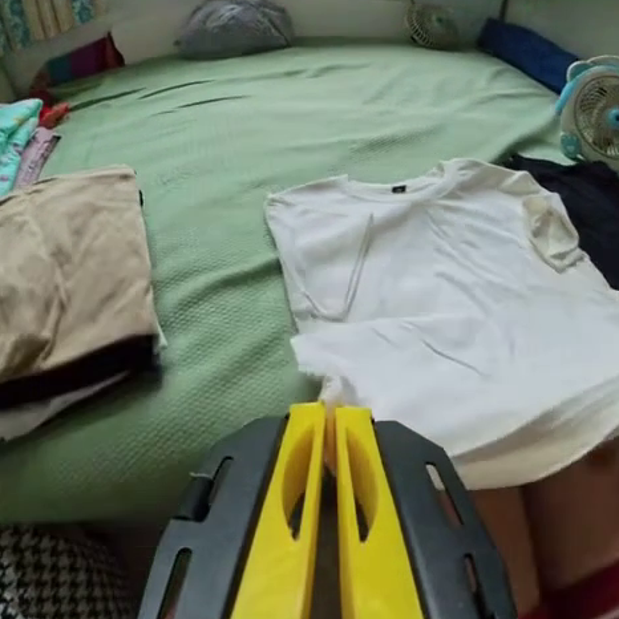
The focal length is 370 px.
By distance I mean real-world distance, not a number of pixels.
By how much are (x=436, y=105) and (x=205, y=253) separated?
63.3cm

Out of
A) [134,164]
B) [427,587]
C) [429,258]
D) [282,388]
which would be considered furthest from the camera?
[134,164]

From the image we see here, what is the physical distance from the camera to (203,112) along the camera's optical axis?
2.424 ft

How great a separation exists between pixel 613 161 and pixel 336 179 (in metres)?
0.611

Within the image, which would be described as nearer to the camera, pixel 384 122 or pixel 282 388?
pixel 282 388

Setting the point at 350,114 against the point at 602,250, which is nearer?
the point at 602,250

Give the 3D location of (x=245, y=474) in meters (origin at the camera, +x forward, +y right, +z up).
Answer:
(0.085, -0.017, -0.040)

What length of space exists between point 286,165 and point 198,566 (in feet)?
1.857

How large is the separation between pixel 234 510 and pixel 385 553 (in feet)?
0.118

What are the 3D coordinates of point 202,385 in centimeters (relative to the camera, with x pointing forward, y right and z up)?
(34.3, -10.2, -6.8)

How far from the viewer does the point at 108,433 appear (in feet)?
1.037

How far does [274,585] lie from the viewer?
5.8cm

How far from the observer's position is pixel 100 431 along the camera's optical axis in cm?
31.7

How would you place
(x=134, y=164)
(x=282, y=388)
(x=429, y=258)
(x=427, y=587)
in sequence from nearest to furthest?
(x=427, y=587) < (x=282, y=388) < (x=429, y=258) < (x=134, y=164)

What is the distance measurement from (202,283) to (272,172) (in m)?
0.227

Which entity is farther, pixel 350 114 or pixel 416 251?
pixel 350 114

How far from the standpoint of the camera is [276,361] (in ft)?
1.198

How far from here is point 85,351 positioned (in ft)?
1.028

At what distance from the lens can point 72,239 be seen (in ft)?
1.229

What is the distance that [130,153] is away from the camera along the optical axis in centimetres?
64.9

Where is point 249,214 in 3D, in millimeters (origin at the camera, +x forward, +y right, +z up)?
(483, -76, 123)

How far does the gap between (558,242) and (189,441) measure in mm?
523

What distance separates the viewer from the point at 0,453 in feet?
0.966
